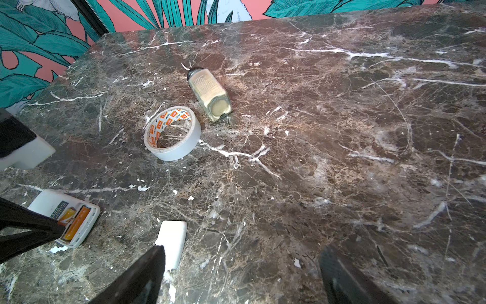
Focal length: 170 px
Tell me the x, y and z of the small beige bottle as seen from the camera, in cm, with x right, y down, z forward.
(-4.6, -9.3, 26.6)

How is the tape roll positioned relative to the camera? Give its x, y, z in cm, where the axes are x right, y down, z forward.
(-12.2, -7.3, 30.7)

